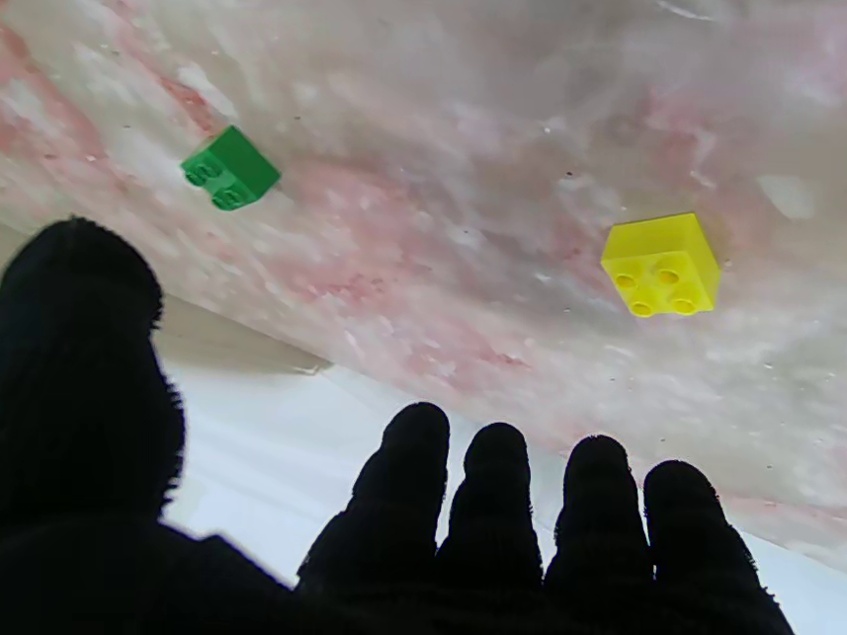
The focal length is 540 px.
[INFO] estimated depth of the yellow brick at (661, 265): 8 in
